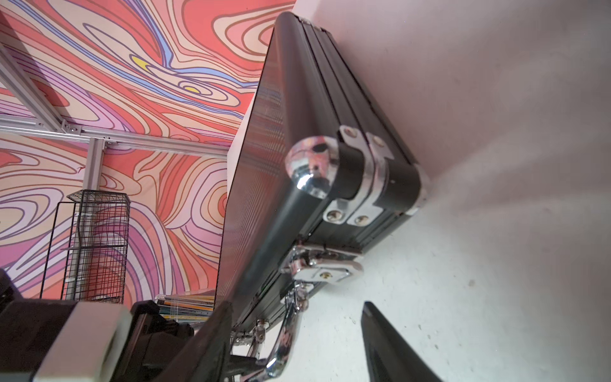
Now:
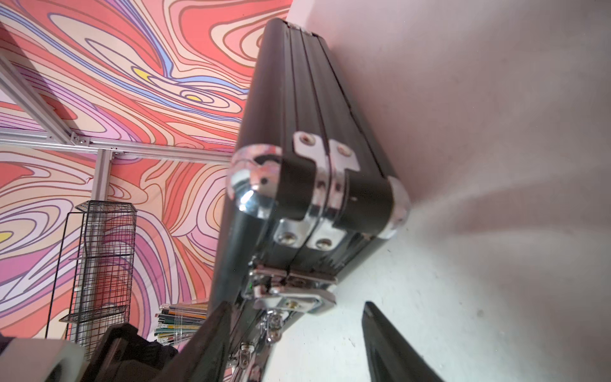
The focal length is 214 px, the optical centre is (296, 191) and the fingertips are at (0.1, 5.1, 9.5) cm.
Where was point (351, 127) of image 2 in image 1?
[375, 121]
